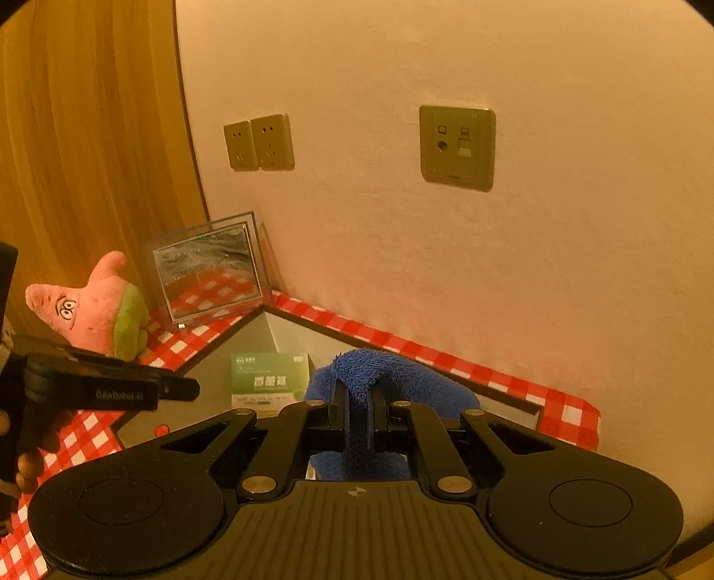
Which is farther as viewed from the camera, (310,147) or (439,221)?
(310,147)

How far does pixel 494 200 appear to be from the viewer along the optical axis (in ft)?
1.071

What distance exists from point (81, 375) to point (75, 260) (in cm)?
52.8

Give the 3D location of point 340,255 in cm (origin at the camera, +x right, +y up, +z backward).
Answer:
(-2.3, 8.2, -51.0)

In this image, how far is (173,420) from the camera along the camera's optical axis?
1.070ft

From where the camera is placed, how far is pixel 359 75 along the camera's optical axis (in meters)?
0.331

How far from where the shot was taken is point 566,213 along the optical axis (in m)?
0.282

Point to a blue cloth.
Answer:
[401,374]

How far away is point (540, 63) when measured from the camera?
0.706ft

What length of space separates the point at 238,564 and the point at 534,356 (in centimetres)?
43.4

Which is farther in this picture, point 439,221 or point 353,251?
point 353,251

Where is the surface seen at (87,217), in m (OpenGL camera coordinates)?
(-0.495, 0.169, -0.449)

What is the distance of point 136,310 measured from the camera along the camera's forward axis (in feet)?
1.604

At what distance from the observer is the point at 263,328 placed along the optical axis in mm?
420

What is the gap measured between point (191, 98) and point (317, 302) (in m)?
0.502

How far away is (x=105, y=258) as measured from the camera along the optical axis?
46.8cm

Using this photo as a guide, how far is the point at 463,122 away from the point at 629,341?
31.4 cm

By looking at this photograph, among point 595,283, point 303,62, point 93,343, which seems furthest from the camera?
point 93,343
